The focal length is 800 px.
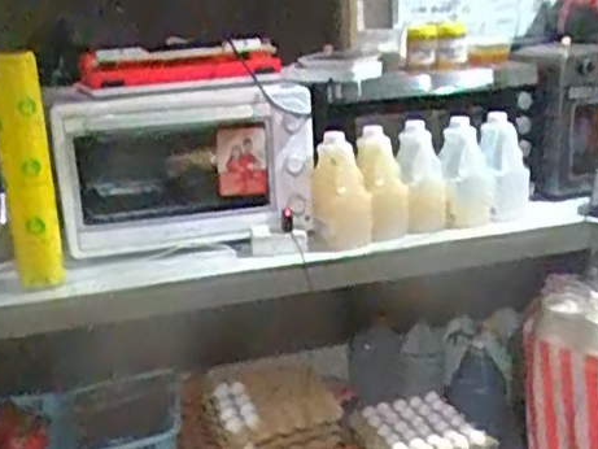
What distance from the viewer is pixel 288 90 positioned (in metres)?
1.829

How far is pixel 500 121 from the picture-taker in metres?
1.859

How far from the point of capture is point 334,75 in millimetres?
1874

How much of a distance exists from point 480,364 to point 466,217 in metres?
0.550

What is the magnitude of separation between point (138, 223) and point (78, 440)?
1.813 feet

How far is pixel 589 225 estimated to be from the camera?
210.2 cm

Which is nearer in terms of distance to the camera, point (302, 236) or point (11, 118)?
point (11, 118)

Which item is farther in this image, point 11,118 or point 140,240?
point 140,240

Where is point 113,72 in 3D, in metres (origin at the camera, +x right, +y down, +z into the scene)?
(-0.415, -0.341, 1.802)

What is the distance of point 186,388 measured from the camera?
2109 mm

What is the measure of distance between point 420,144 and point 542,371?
2.107ft

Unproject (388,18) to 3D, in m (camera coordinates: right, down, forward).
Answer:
(0.237, -0.543, 2.106)

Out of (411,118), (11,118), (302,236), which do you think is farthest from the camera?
(411,118)

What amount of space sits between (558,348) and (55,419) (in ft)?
4.041

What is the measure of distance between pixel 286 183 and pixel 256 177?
6.9 cm

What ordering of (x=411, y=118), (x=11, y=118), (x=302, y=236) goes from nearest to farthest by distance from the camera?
(x=11, y=118), (x=302, y=236), (x=411, y=118)

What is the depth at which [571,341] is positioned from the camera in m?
1.899

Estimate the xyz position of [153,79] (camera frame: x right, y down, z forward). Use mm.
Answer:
(-327, -326, 1812)

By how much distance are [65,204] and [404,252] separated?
0.734 m

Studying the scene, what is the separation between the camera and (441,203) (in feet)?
6.386

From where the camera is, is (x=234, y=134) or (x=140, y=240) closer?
(x=234, y=134)

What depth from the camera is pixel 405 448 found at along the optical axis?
78.88 inches

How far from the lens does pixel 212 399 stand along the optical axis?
80.14 inches
